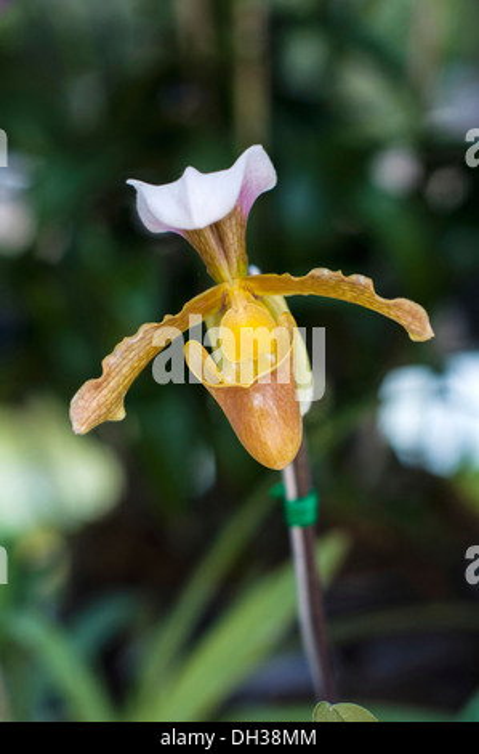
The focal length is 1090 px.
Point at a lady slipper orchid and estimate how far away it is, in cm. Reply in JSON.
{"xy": [231, 313], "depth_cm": 28.3}
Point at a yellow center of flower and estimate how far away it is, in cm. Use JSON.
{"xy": [247, 332], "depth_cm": 28.5}
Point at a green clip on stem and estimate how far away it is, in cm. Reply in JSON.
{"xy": [298, 507], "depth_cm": 27.7}
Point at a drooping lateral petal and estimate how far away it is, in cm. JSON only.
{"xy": [345, 294], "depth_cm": 27.0}
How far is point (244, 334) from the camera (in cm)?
28.5
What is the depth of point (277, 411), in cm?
26.6
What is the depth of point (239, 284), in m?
0.286
